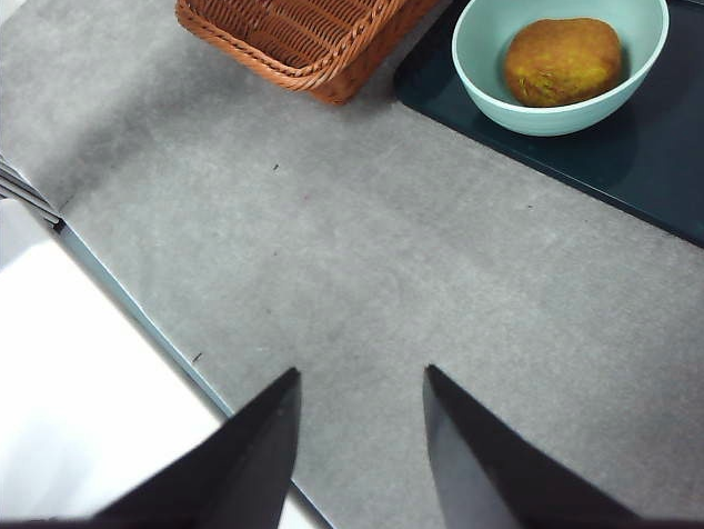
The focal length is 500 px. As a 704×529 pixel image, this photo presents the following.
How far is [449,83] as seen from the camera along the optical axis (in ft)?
1.24

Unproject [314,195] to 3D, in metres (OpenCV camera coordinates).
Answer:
(-0.028, -0.053, 0.380)

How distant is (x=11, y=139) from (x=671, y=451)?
2.081 feet

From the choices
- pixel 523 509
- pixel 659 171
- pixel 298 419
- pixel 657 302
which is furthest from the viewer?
pixel 659 171

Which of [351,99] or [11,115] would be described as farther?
[11,115]

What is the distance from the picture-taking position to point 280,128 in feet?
1.37

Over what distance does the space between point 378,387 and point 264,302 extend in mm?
105

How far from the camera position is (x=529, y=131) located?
30.9 cm

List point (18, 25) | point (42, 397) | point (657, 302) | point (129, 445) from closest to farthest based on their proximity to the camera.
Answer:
point (657, 302) → point (129, 445) → point (42, 397) → point (18, 25)

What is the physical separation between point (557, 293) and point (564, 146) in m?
0.10

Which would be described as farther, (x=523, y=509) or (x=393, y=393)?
(x=393, y=393)

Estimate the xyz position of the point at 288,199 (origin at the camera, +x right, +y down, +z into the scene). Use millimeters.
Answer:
(-49, -50, 387)

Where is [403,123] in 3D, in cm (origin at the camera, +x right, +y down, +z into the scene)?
(3.9, -10.7, 38.0)

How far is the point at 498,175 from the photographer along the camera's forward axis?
1.111 feet

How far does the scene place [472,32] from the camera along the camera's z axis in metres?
0.33

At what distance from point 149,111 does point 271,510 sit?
0.46 m

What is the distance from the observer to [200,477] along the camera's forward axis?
0.08 meters

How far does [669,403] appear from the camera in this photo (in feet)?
0.84

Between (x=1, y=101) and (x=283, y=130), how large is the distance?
379 mm

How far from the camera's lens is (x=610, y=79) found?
29.7 cm

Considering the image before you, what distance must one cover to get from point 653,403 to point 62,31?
682 millimetres

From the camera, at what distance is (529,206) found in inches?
12.70

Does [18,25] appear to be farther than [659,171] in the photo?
Yes
